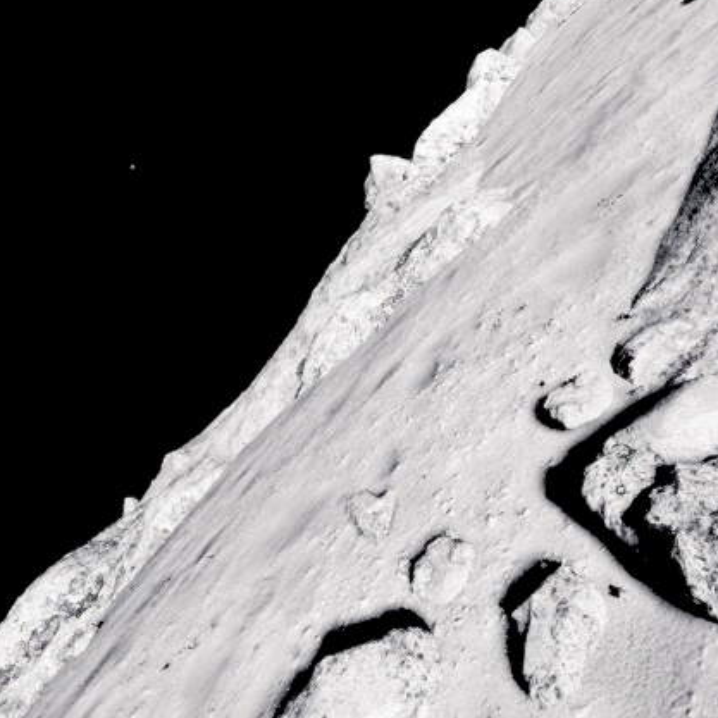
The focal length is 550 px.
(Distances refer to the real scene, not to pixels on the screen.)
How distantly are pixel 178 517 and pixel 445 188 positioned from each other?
422 inches

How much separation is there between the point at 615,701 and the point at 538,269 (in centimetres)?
491

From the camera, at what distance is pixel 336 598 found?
497cm

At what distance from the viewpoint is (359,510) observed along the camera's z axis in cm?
528

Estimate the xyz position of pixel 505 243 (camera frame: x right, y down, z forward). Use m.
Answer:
(2.18, -1.78, 8.33)

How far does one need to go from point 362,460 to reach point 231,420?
8.62m

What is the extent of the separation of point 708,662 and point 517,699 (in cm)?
100

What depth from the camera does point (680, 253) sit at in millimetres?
5000

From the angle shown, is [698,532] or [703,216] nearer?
[698,532]

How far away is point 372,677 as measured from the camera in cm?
362

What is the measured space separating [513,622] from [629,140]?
704 centimetres

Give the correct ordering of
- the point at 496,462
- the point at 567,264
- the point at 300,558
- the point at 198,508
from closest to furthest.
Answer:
1. the point at 496,462
2. the point at 300,558
3. the point at 567,264
4. the point at 198,508

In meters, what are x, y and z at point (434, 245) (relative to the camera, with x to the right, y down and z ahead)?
(1.40, -2.20, 10.37)

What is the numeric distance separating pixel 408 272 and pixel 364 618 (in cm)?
721

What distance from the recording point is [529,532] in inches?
161

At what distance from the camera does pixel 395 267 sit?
11399 mm

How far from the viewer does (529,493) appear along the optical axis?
4.36 m

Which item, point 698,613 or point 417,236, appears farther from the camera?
point 417,236

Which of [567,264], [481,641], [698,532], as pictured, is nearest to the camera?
[698,532]

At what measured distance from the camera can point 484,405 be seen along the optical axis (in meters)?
5.57

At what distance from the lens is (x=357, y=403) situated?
795cm

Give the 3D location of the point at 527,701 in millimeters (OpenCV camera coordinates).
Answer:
(902, 1840, 3284)
